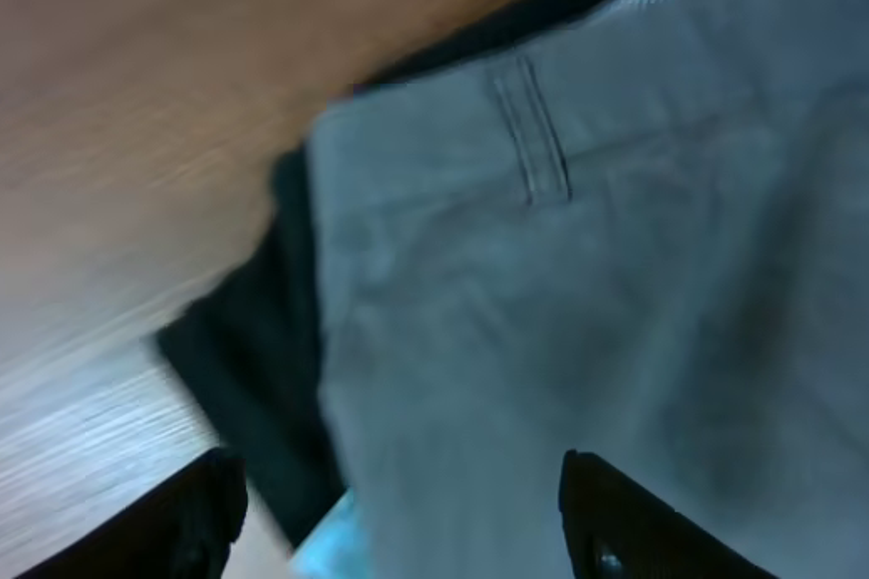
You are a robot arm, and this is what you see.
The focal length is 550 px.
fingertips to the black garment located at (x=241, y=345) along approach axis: 9.0 centimeters
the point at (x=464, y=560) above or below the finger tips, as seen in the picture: below
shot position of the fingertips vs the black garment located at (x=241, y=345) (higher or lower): lower
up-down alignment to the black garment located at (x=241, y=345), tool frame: 3.0 centimeters down
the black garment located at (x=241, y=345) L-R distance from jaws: 5.6 centimeters left
